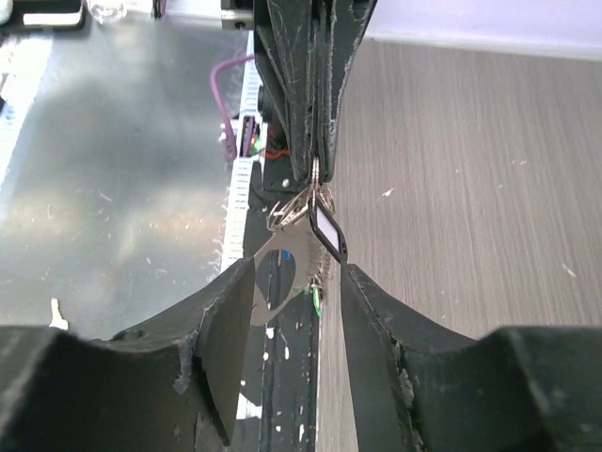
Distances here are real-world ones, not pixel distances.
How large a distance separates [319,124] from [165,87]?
0.533 m

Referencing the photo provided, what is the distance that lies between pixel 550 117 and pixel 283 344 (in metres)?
0.598

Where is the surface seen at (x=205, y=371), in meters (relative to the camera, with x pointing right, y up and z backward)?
(-0.021, -0.031, -0.078)

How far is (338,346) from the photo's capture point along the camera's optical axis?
488 mm

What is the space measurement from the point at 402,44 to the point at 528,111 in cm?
25.5

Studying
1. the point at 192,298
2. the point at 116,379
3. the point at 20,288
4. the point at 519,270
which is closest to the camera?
the point at 116,379

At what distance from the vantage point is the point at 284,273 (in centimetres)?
51.3

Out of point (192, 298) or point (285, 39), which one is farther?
point (285, 39)

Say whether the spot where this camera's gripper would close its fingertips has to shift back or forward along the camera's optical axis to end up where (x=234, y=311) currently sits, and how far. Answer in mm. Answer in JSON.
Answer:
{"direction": "back", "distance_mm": 39}

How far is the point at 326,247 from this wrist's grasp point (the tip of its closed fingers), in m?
0.042

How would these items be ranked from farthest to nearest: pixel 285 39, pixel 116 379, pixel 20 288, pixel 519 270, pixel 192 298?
pixel 519 270
pixel 20 288
pixel 285 39
pixel 192 298
pixel 116 379

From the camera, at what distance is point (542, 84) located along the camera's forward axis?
667 millimetres

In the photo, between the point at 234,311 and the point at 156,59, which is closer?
the point at 234,311

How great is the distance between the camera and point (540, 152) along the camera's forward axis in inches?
24.14

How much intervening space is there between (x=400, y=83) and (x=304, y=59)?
21.72 inches

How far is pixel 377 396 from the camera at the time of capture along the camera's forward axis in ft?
0.257

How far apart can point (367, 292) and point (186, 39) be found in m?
0.686

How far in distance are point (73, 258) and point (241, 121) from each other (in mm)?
318

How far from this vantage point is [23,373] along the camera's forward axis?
3.2 centimetres

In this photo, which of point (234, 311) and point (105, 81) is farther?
point (105, 81)

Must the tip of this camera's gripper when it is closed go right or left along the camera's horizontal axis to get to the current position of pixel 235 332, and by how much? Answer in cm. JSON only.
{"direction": "left", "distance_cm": 1.8}

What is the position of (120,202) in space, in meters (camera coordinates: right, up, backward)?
(-0.264, 0.033, -0.533)

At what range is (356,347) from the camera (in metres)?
0.105

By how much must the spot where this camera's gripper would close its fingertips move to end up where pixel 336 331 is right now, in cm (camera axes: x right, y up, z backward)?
(4.8, -12.4, -34.2)

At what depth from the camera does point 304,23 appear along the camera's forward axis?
0.482 feet

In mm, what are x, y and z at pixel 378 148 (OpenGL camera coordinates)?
(123, 125, -596)

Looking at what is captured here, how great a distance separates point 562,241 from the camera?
55.8 cm
